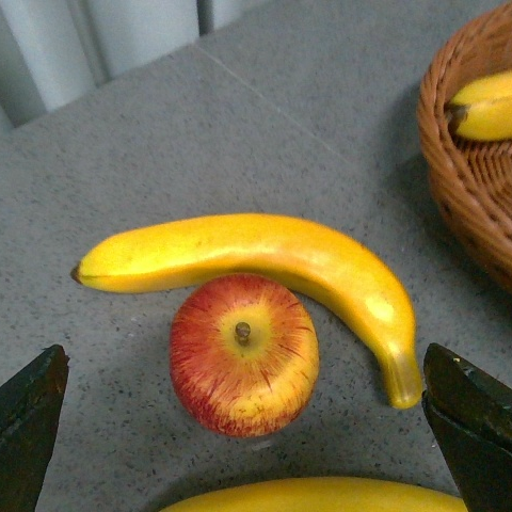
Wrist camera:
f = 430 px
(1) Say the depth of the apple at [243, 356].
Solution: It's 173 mm away.
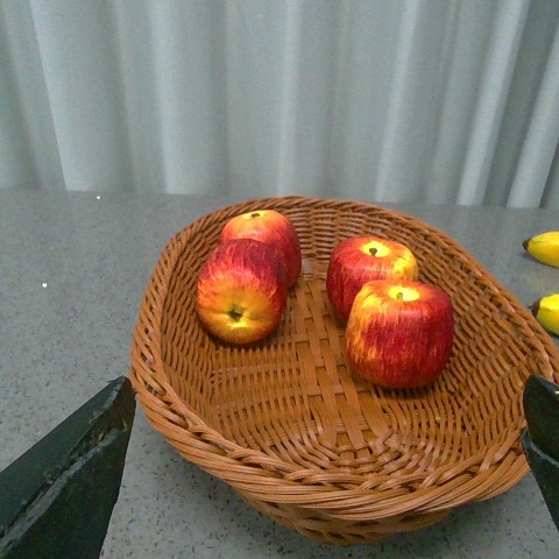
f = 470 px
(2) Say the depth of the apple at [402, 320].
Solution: It's 271 mm away.
